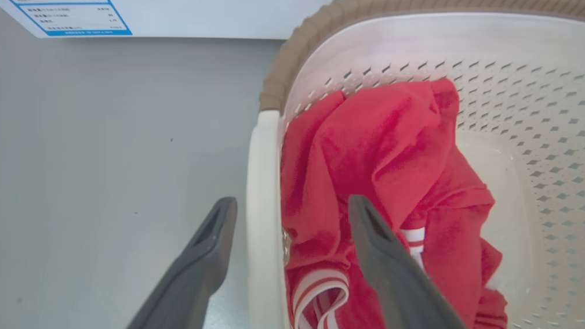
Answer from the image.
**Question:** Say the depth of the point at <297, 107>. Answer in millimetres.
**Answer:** Roughly 155 mm from the viewpoint.

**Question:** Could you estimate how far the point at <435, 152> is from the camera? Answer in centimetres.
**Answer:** Its depth is about 17.6 cm.

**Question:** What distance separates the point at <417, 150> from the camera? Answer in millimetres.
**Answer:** Roughly 175 mm.

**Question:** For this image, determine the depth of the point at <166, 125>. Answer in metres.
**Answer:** I'd estimate 0.249 m.

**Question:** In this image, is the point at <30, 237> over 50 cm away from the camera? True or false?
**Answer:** False

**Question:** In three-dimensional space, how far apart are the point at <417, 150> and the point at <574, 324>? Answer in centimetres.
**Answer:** Approximately 21.2 cm.

